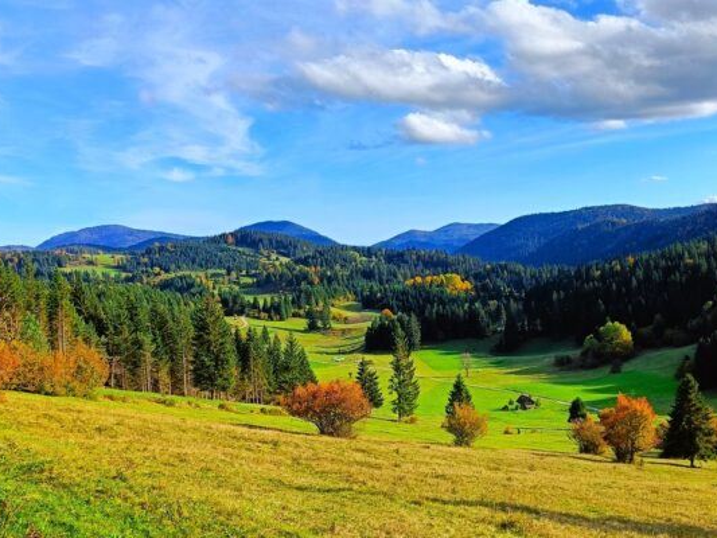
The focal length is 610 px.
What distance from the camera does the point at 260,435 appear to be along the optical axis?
155 ft

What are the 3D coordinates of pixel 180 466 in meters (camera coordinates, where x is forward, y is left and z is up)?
(29.51, 8.32, -9.32)

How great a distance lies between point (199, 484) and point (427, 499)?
9.94m

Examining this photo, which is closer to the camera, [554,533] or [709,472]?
[554,533]

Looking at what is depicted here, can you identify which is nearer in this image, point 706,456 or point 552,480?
point 552,480

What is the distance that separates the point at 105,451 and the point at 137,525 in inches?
518

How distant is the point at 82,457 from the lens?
28222 mm

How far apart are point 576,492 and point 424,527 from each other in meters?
15.2

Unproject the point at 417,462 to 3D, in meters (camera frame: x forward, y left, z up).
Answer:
(41.43, -4.11, -13.21)

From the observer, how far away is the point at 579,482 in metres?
38.2

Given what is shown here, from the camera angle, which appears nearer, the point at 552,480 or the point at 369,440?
the point at 552,480

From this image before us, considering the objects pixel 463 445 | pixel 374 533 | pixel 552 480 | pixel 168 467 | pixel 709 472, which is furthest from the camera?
pixel 463 445

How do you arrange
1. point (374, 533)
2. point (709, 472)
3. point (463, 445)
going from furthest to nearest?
point (463, 445) → point (709, 472) → point (374, 533)

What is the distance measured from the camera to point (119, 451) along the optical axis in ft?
104

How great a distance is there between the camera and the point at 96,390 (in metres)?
73.0

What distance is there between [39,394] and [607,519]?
57241 millimetres

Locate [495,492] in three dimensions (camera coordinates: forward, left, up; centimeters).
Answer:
(3089, -710, -1155)

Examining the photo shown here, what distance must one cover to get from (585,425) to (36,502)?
184ft

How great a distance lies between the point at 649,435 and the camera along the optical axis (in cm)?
5675

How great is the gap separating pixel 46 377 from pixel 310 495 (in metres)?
50.4

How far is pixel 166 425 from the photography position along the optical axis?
147 feet

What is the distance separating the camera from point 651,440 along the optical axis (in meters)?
57.2

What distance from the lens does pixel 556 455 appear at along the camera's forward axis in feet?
189
